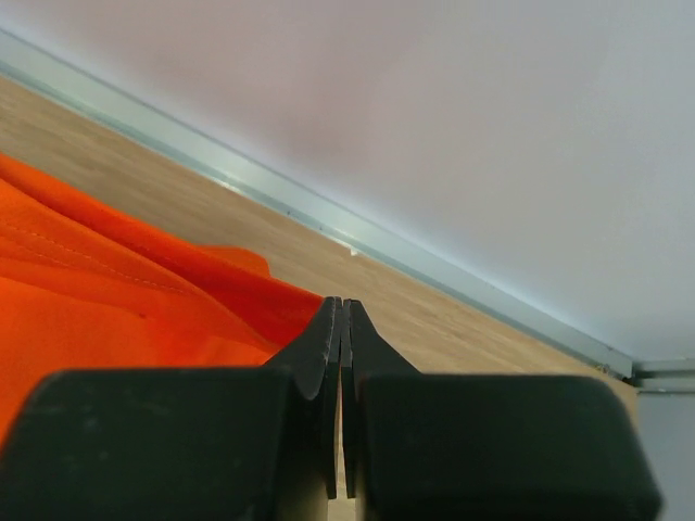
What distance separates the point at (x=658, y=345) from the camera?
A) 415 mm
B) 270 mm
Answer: A) 415 mm
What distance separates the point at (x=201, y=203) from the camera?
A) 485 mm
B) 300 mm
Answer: B) 300 mm
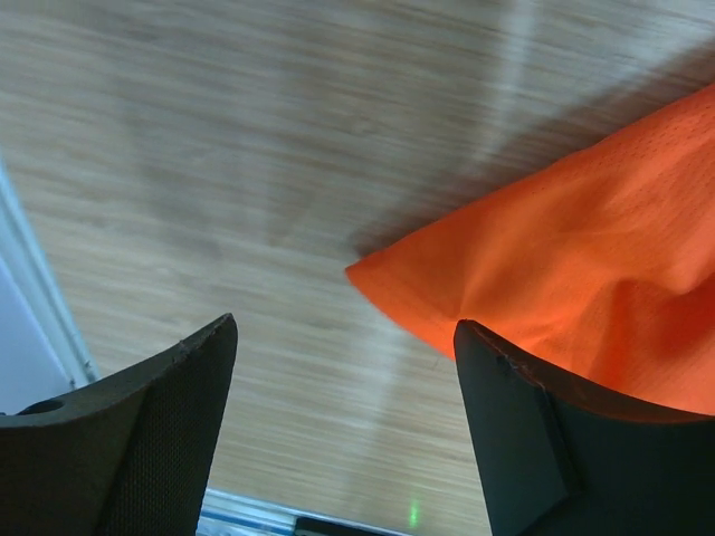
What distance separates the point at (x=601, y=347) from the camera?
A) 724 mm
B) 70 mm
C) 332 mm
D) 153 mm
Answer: D) 153 mm
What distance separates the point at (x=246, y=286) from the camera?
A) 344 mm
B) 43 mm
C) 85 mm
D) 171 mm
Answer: D) 171 mm
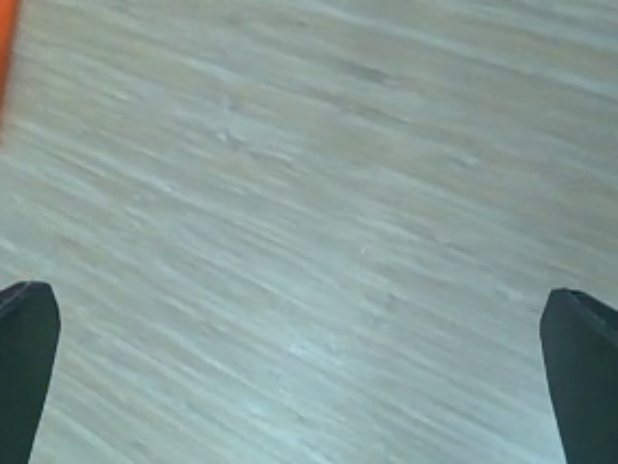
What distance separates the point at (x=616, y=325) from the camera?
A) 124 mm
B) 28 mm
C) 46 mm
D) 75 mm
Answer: A) 124 mm
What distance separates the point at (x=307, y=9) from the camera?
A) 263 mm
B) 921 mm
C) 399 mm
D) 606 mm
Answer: C) 399 mm
